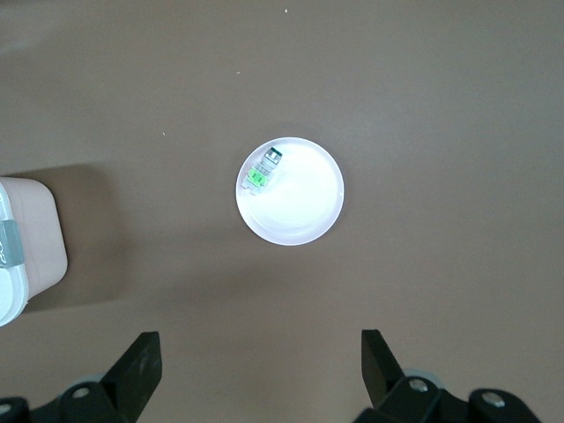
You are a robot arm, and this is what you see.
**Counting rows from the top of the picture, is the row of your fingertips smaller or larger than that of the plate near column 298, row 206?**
Larger.

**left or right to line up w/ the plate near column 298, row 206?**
Right.

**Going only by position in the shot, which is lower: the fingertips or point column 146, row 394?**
Point column 146, row 394.

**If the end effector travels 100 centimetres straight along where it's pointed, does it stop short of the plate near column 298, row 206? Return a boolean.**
False

